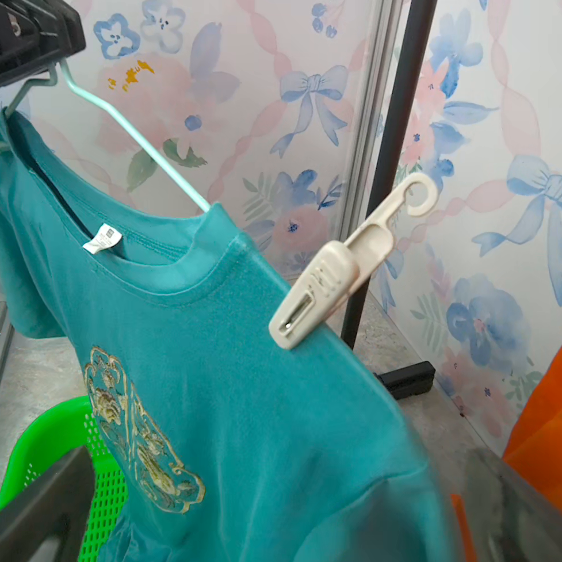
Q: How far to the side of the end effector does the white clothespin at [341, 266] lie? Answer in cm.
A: From here, 2 centimetres right.
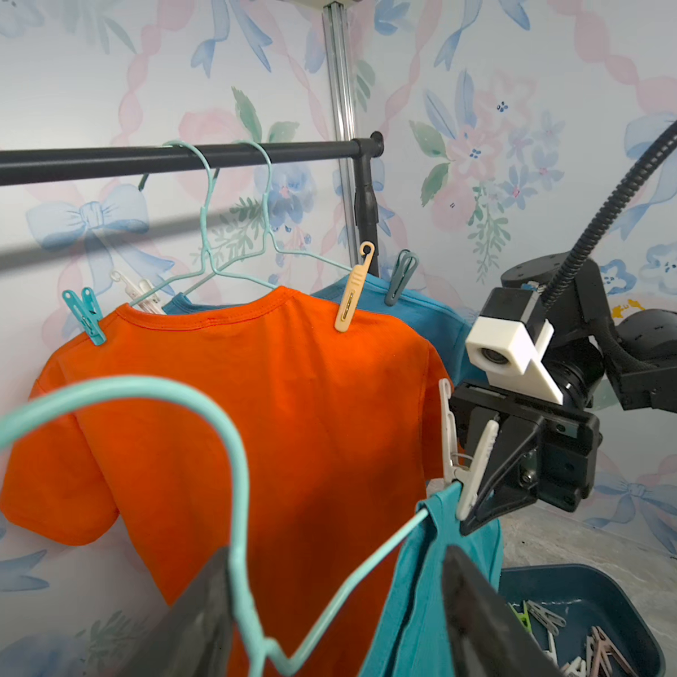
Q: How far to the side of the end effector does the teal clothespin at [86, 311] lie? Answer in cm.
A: From here, 25 centimetres left.
